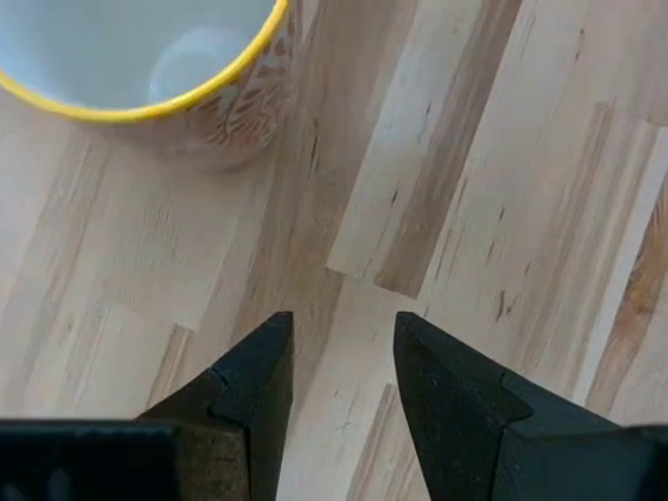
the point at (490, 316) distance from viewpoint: 20.9 cm
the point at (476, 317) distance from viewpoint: 20.8 cm
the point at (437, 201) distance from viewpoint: 20.8 cm
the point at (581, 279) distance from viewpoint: 21.1 cm
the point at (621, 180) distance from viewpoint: 21.2 cm
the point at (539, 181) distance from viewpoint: 21.1 cm
